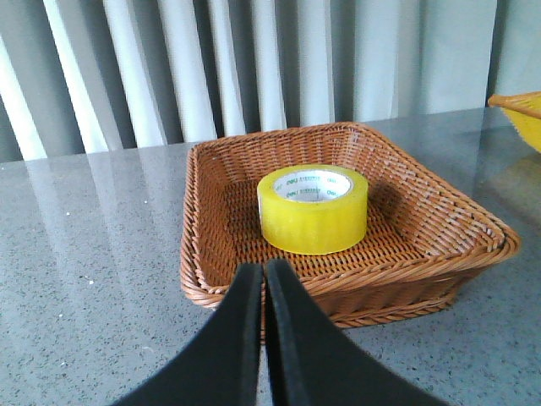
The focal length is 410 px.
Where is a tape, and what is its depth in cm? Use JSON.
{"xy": [313, 205], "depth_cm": 38.1}
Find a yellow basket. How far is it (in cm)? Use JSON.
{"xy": [521, 107], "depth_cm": 55.9}
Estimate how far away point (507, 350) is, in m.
0.289
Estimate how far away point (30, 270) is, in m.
0.431
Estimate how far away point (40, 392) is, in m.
0.288
